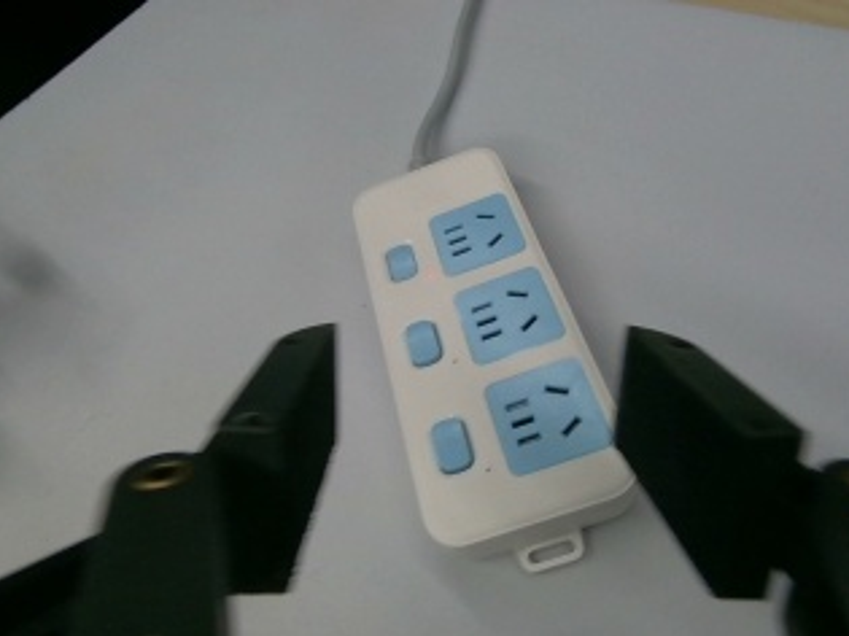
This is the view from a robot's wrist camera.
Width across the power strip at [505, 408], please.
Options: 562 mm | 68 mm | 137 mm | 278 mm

68 mm

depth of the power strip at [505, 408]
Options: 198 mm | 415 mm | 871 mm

198 mm

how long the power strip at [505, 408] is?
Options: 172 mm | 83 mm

172 mm

